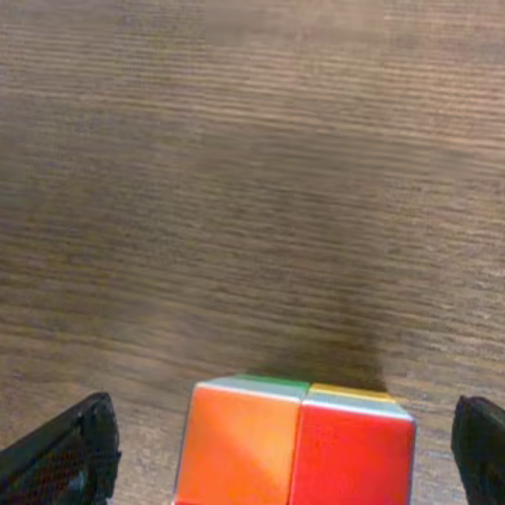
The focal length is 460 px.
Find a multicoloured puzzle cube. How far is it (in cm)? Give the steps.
Location: (292, 442)
Edges: (185, 439), (413, 439)
Size in pixels = 413 − 185 = 228 px
True size ≈ 4.8 cm
Distance from the camera = focal length × true size ÷ size in pixels = 460 × 4.8 ÷ 228 = 9.7 cm
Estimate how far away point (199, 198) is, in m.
0.16
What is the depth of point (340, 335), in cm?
15.0
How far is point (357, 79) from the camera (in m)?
0.17
